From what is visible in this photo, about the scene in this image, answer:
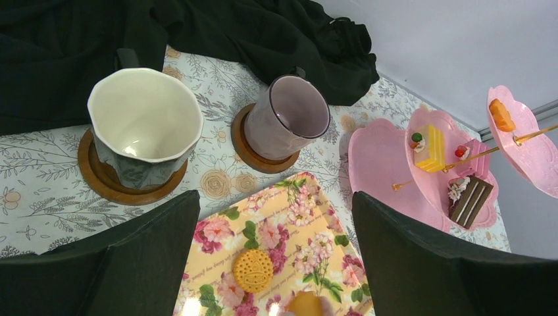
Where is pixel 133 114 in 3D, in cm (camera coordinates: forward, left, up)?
(27.5, 14.4, 4.6)

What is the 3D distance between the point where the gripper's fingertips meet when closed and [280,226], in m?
0.237

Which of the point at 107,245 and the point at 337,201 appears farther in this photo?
the point at 337,201

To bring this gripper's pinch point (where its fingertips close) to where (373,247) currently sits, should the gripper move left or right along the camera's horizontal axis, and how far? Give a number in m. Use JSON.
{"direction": "right", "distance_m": 0.041}

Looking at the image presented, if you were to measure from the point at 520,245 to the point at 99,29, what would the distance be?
3.178 ft

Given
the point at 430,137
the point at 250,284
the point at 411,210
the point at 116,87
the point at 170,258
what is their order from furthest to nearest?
the point at 411,210 → the point at 430,137 → the point at 250,284 → the point at 116,87 → the point at 170,258

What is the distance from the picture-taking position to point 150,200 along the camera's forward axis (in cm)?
30.3

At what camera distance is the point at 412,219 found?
10.3 centimetres

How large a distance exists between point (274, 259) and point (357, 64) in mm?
387

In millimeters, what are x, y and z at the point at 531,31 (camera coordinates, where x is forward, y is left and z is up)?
(555, -497, 256)

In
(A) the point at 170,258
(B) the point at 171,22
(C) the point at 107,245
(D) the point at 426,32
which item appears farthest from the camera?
(D) the point at 426,32

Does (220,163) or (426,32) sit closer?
(220,163)

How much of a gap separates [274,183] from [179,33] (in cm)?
24.2

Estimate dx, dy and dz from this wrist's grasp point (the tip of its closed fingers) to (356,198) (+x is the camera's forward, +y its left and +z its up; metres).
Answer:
(-0.008, -0.040, 0.000)

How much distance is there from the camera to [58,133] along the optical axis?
28.9 cm

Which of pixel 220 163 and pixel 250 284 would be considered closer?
pixel 250 284

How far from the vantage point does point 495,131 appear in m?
0.320

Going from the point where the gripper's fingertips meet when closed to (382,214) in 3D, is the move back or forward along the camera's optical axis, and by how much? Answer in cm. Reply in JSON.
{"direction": "back", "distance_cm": 4.1}

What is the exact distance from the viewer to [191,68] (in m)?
0.401

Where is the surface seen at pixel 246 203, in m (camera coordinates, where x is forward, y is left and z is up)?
(0.359, 0.043, -0.054)

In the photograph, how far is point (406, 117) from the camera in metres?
0.646

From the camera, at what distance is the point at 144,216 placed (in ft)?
0.345

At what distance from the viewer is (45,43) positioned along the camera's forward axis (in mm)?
294

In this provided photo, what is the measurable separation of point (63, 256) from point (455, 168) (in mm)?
487

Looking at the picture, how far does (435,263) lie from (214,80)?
0.395m

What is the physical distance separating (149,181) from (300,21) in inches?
15.34

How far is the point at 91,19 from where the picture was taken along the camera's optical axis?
334mm
